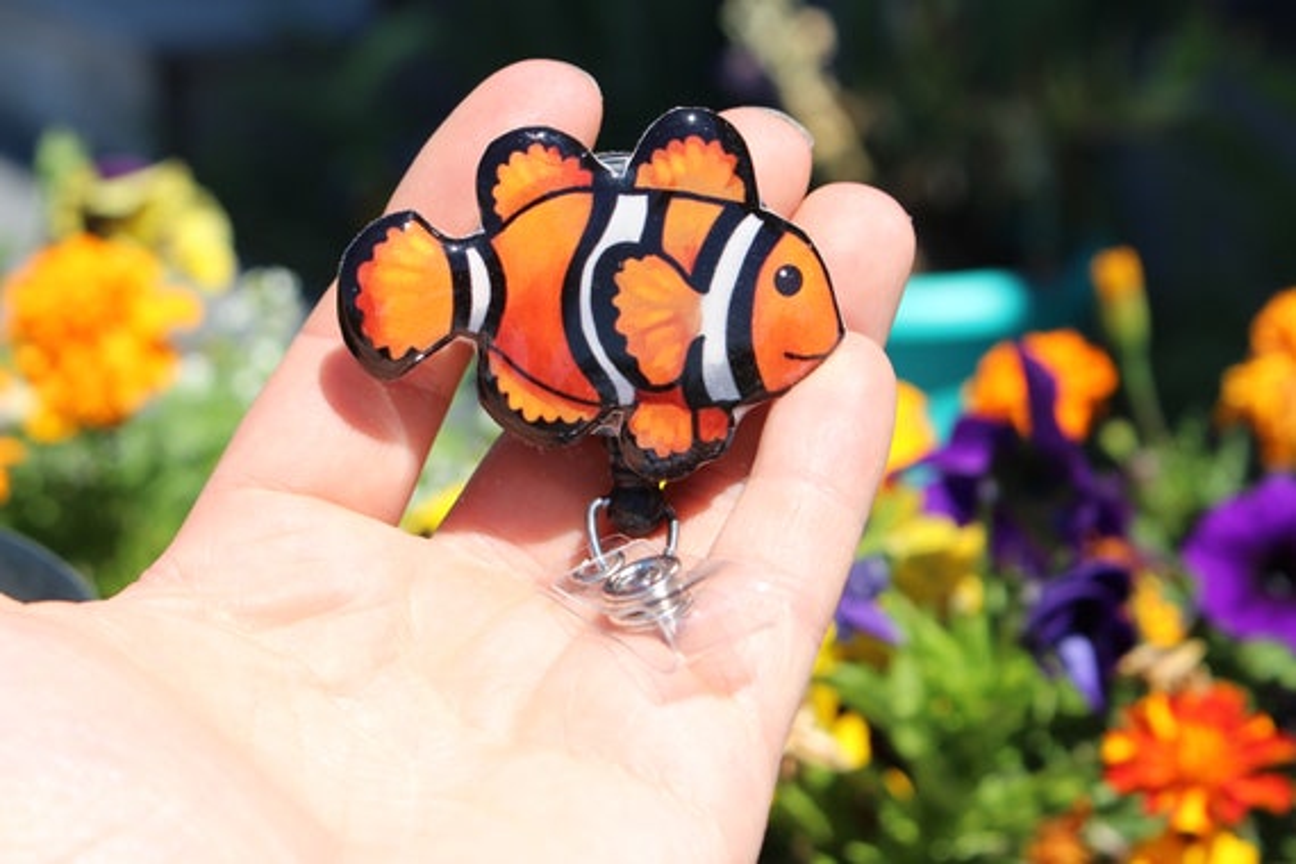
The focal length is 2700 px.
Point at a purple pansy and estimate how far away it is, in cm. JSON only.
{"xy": [1026, 485], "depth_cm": 61.2}
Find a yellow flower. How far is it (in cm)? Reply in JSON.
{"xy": [142, 210], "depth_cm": 74.9}
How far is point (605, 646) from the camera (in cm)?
52.8
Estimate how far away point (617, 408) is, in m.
0.548
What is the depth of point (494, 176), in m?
0.542
